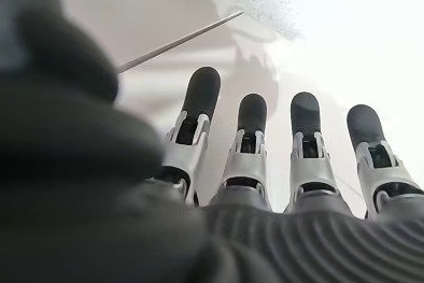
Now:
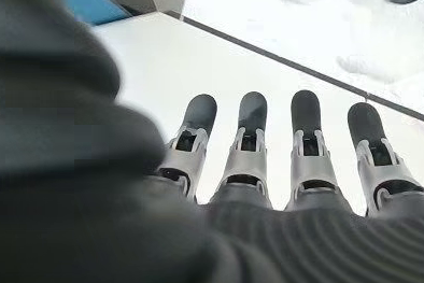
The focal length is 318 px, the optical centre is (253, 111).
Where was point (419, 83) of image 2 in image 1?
[298, 19]
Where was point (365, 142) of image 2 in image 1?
on the gripper
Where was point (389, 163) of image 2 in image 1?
on the gripper
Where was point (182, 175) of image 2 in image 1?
on the gripper
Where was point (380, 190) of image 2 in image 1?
on the gripper
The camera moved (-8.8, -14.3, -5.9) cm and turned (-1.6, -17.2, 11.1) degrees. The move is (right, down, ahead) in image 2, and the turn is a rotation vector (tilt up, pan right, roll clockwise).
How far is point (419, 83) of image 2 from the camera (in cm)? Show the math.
In image 1: (298, 19)
Lens distortion: small
Without the rotation = (298, 19) rotated by (1.6, 17.2, -11.1) degrees = (381, -16)
Shift in y = -16 - 83 = -99 px
Pixels from centre = -16 - 111 = -127 px
Depth = (focal length × move down - pixels from centre × move ahead) / shift = (318 × (-14.3) - (-127) × (-5.9)) / (-99) = (-4547.4 - 749.3) / (-99) = -5296.7 / (-99) = 53.5 cm
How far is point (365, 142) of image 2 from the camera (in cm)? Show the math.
In image 1: it moves with the camera, so can't triangulate
Depth ≈ 11.0 cm
